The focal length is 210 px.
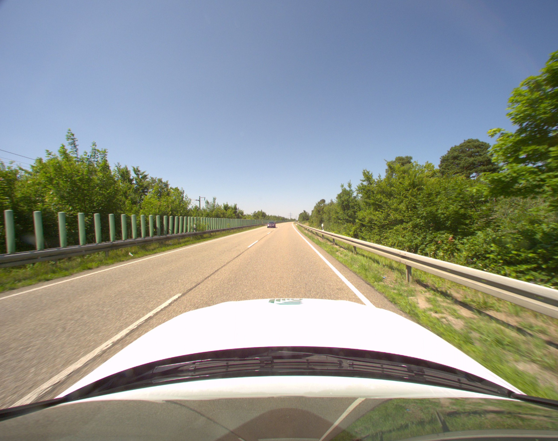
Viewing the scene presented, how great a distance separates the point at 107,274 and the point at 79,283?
90cm

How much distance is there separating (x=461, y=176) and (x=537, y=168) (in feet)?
23.3

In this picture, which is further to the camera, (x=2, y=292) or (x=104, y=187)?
(x=104, y=187)

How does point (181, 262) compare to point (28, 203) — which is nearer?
point (181, 262)

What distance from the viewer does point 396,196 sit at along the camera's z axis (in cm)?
1250

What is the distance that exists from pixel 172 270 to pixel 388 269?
6762mm

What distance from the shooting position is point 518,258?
5.69 m

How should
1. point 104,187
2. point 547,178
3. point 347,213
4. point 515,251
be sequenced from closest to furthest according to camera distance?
point 547,178 → point 515,251 → point 104,187 → point 347,213

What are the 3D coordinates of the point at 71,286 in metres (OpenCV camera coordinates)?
(-5.14, 1.62, 5.08)

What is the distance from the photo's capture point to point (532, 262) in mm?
5442

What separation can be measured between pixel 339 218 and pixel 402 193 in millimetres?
13054

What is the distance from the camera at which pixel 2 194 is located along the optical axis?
26.3ft

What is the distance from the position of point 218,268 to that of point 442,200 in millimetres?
8988

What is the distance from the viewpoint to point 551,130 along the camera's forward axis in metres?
4.37

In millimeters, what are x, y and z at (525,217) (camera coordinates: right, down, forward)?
(9508, -72, 8184)

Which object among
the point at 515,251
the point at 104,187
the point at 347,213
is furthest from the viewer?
the point at 347,213

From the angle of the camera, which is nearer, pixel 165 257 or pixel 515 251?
pixel 515 251

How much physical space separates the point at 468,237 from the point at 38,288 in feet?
42.6

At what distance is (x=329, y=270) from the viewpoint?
6302 millimetres

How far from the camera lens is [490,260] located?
6.42m

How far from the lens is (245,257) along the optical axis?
8.69 metres

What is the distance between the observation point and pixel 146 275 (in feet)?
19.8

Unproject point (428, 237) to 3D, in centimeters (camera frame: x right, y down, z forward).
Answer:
(618, 76, 884)
